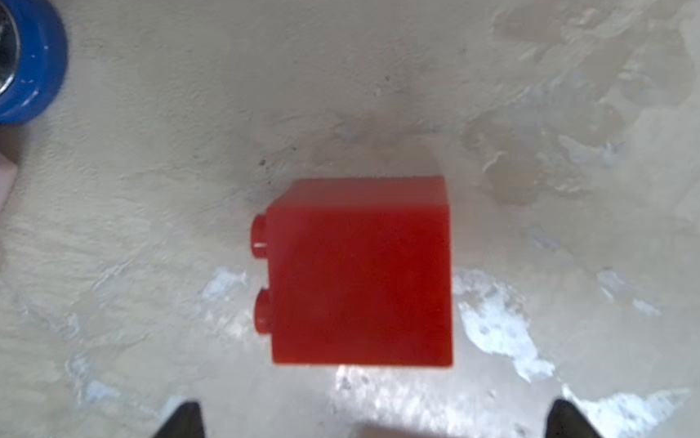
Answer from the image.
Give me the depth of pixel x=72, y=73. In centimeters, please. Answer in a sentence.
Along the camera's viewing axis, pixel x=72, y=73 is 14.8 cm out.
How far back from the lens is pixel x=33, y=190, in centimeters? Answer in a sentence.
Pixel x=33, y=190 appears at a camera distance of 15.7 cm.
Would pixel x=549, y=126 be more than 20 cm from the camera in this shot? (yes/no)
No
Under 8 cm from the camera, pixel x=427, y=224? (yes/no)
No
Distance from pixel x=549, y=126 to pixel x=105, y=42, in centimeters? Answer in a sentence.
The distance of pixel x=105, y=42 from pixel x=549, y=126 is about 11.8 cm.
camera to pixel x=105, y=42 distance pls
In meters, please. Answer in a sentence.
The camera sees pixel x=105, y=42 at a depth of 0.144 m.
